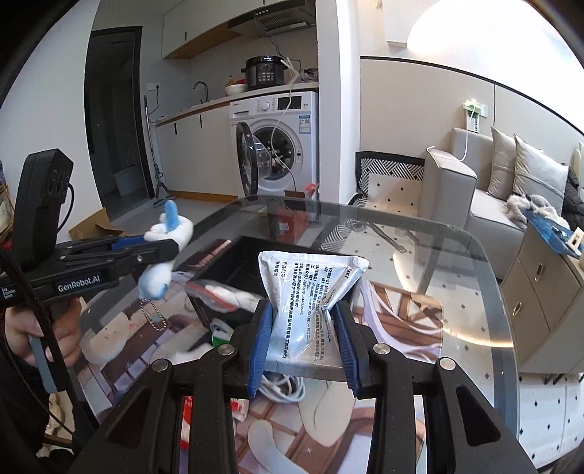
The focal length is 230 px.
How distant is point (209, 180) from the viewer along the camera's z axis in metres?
1.800

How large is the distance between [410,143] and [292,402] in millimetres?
1723

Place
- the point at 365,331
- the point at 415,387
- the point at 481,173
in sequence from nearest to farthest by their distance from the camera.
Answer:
the point at 415,387, the point at 365,331, the point at 481,173

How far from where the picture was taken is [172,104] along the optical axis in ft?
5.659

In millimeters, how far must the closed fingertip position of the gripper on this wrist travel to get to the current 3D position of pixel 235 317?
109

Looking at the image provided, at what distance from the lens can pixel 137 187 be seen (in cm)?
244.1

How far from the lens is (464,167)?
802 millimetres

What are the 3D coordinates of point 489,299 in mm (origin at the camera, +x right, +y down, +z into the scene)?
(312, 79, 271)

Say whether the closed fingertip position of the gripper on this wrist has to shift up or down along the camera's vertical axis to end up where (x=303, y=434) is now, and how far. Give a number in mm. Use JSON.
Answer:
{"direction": "down", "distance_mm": 131}

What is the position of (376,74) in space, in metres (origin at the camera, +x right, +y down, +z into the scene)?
(0.534, -1.299, 1.183)

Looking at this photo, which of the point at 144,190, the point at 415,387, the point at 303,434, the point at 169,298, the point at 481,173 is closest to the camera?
the point at 415,387

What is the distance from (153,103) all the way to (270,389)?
103.04 inches

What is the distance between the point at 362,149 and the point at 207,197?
1.424 meters

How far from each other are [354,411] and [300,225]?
0.420m

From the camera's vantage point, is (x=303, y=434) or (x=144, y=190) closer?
(x=303, y=434)

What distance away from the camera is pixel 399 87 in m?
1.171

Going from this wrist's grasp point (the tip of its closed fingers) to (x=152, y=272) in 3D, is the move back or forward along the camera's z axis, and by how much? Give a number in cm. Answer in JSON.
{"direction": "forward", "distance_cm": 2.7}

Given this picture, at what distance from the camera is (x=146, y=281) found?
15.2 cm

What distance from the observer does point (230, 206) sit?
24.30 inches

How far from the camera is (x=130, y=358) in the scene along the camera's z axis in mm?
206

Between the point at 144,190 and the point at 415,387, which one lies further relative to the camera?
the point at 144,190

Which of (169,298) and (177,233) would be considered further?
(169,298)

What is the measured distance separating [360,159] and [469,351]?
5.298 ft

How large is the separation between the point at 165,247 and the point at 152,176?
2394 mm

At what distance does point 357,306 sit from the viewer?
0.291 m

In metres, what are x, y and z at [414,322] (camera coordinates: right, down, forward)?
(0.147, 0.091, 0.258)

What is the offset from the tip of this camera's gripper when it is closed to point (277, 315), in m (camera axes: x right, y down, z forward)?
(-0.015, -0.002, -0.011)
